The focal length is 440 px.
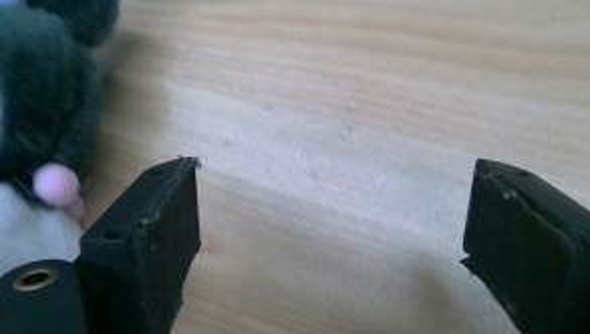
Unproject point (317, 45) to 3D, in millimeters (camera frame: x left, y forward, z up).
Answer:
(-8, 153, 42)

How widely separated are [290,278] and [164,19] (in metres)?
0.11

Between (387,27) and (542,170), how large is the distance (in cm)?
7.0

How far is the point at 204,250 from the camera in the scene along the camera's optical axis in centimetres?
12.3

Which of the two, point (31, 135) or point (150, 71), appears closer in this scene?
point (31, 135)

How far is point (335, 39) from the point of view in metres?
0.15

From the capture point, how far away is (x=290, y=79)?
5.78 inches

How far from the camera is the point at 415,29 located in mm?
153

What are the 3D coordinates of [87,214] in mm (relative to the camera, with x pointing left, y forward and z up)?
(60, 127, -14)

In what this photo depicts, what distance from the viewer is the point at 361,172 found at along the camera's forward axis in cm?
13.0

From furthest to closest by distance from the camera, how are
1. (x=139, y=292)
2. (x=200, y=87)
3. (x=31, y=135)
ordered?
(x=200, y=87) → (x=31, y=135) → (x=139, y=292)

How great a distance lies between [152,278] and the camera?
71mm

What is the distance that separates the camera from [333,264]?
118mm

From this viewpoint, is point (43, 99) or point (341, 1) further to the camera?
point (341, 1)

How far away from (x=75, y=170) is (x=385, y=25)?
0.11m

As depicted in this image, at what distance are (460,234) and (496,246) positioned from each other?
0.04 metres

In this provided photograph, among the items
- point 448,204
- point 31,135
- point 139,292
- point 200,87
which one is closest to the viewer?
point 139,292

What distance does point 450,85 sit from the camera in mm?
142

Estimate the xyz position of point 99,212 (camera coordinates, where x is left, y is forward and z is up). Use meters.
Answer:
(0.056, 0.125, -0.013)

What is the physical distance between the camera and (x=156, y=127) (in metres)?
0.14

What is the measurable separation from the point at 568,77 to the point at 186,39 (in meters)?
0.13

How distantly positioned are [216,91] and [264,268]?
0.204 feet

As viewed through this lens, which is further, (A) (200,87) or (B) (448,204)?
(A) (200,87)
